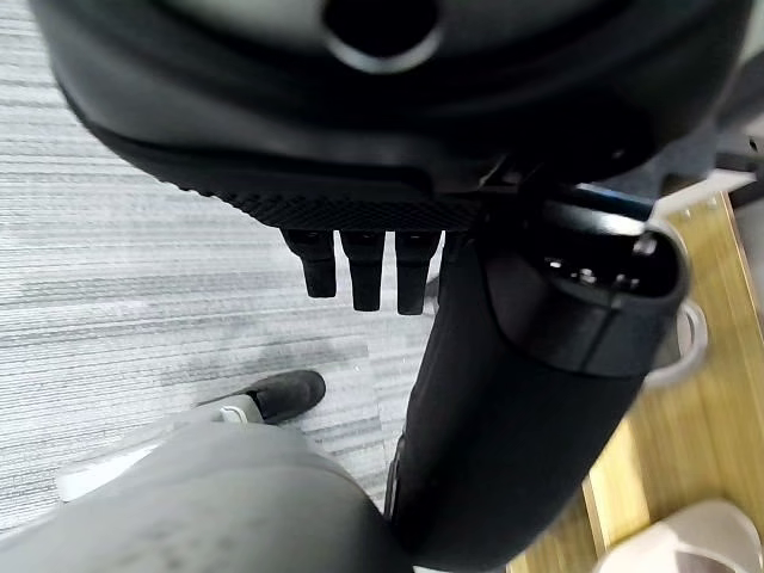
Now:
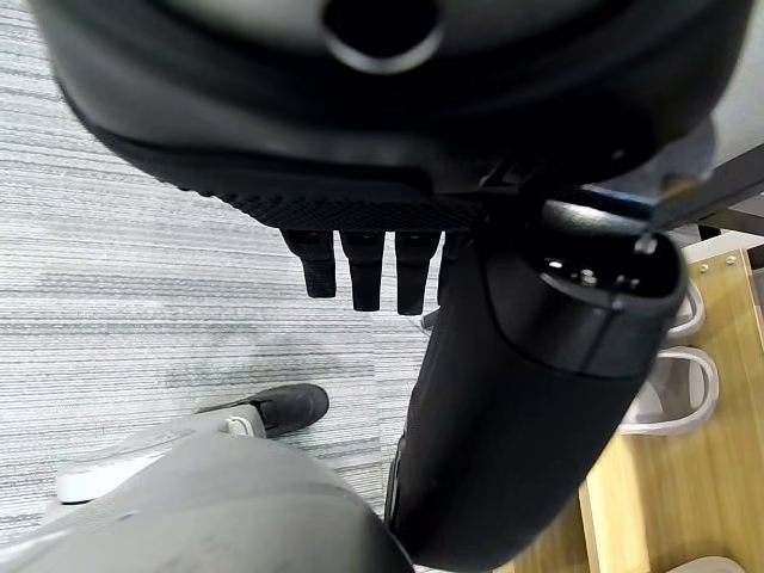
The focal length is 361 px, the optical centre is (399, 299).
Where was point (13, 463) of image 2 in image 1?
[19, 473]
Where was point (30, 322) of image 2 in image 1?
[18, 334]
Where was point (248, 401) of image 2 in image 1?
[244, 392]
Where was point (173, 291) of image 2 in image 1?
[157, 290]
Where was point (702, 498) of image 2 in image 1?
[697, 443]
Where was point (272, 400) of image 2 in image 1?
[269, 389]
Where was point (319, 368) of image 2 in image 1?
[314, 354]
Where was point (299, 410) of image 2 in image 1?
[296, 396]
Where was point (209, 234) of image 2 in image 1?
[186, 228]
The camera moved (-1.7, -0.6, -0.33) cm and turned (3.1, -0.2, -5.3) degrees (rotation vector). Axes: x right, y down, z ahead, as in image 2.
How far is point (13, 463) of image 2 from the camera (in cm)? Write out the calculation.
Same point in image 1: (19, 473)
Lens distortion: too large to triangulate
Depth by eye: about 43.9 cm
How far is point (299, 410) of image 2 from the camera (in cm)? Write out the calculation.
Same point in image 1: (296, 396)
Lens distortion: small
Corrected for the turn = (296, 396) rotated by (-3.1, 0.2, 5.3) degrees = (286, 407)
Shift in x = 286 - 299 = -13 px
Pixels from centre = 286 - 399 = -113 px
Depth = (focal length * move right - pixels from centre * move ahead) / shift = (361 * (-1.7) - (-113) * (-0.33)) / (-13) = (-613.7 - 37.29) / (-13) = -650.99 / (-13) = 50.1 cm
